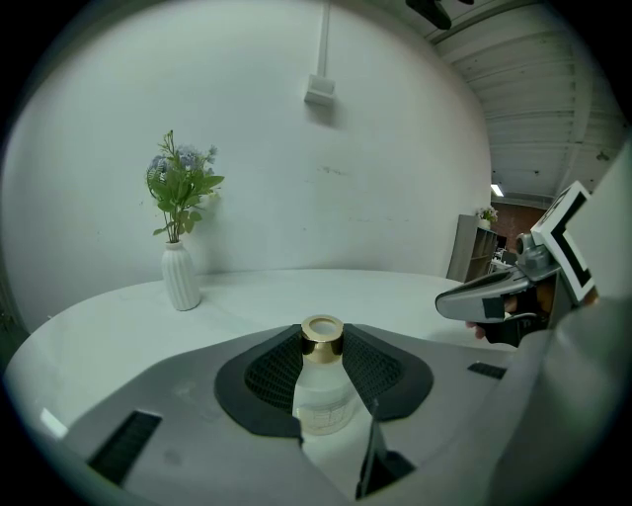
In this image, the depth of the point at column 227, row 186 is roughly 34 cm.
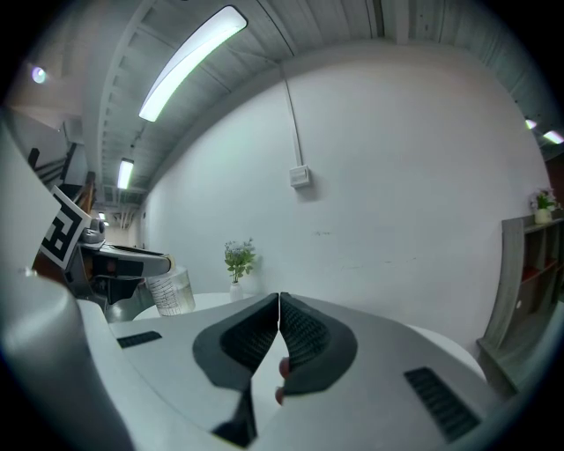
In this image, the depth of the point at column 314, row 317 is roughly 7 cm.
